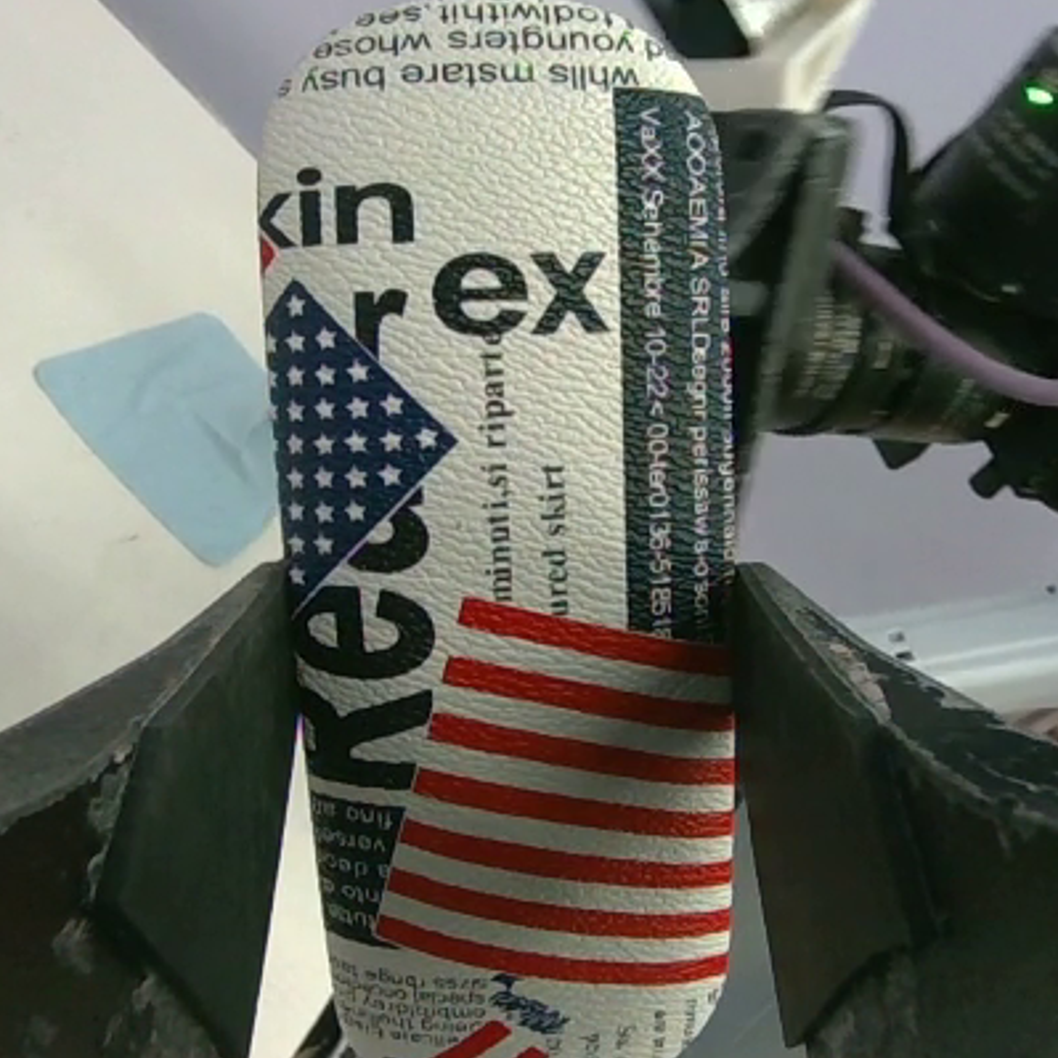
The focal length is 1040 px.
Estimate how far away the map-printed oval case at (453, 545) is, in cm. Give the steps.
Real span ≈ 5.6 cm
Edges: (284, 557), (734, 527)
Span in pixels = √((734 − 284)² + (557 − 527)²) = 451 px
Distance from the camera = focal length × real span ÷ span in pixels = 1040 × 5.6 ÷ 451 = 12.9 cm
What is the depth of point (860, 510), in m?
0.783
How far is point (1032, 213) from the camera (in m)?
0.259
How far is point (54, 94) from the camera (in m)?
0.656
